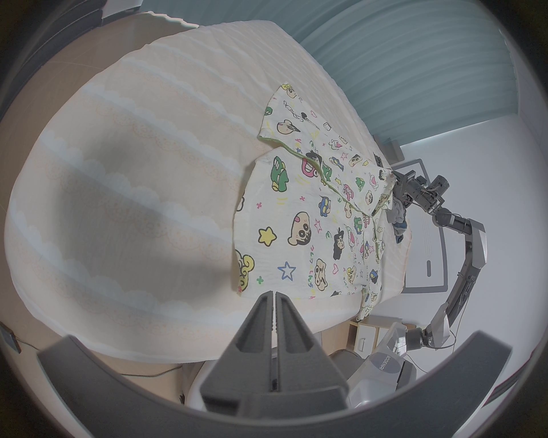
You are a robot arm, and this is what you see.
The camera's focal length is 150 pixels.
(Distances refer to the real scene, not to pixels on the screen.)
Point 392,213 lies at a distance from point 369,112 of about 128 cm.
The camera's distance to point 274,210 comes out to 17 cm.
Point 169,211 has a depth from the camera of 11 cm.
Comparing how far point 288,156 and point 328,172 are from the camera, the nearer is point 288,156.
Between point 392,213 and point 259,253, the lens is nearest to point 259,253.
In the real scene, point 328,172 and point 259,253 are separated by 24 cm, point to point.
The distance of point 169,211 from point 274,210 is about 11 cm.
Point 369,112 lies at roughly 121 cm from the camera.
